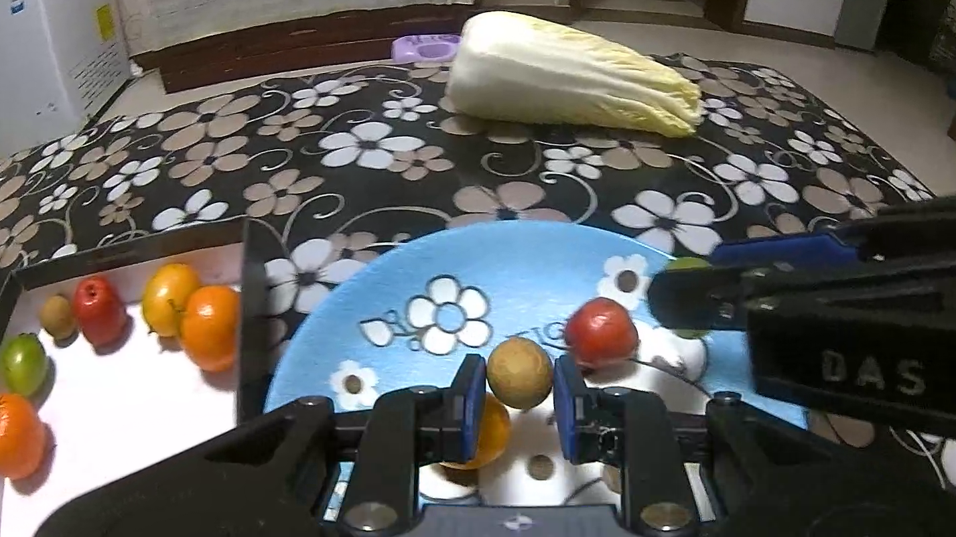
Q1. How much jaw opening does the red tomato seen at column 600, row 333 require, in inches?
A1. 1.2 in

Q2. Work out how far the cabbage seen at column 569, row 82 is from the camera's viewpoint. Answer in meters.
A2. 0.353 m

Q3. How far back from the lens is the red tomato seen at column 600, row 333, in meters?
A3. 0.202 m

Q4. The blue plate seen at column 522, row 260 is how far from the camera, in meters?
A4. 0.244 m

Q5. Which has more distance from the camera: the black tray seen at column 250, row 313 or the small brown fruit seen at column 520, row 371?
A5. the black tray

